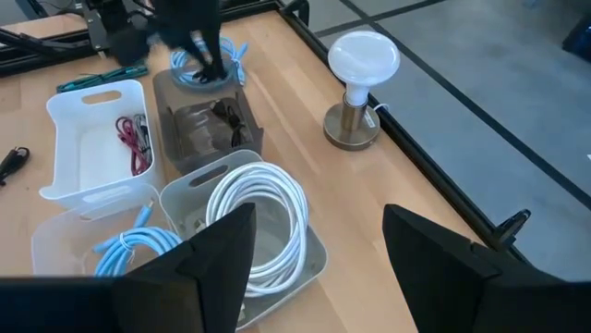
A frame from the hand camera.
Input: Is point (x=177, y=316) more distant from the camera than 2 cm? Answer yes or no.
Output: yes
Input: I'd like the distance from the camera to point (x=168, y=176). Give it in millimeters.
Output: 477
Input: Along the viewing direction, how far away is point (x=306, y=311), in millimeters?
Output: 376
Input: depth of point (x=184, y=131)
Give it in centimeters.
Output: 52.7
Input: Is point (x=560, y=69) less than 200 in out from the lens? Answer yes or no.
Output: yes
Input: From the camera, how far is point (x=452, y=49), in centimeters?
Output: 212.5
